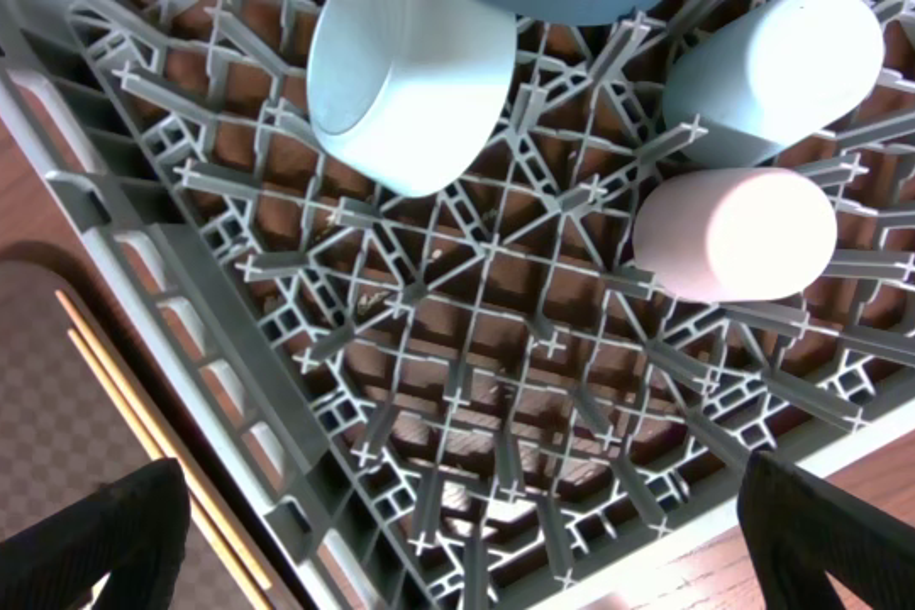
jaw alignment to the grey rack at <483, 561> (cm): 1.3 right and 20.8 down
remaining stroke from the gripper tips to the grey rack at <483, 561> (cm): 16.4
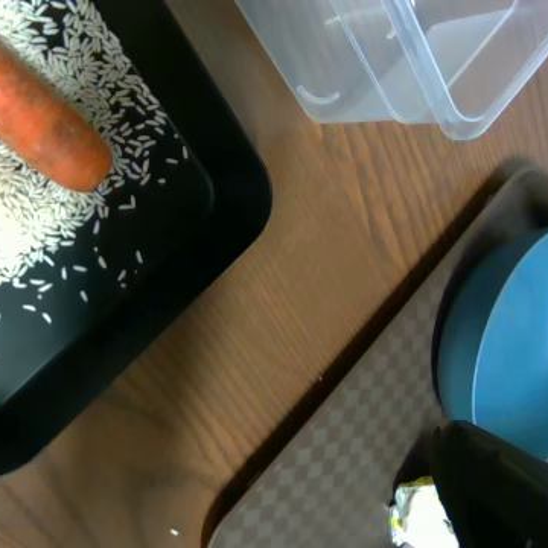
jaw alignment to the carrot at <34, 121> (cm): 6.4 left and 4.2 up
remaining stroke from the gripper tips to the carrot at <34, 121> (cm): 12.6
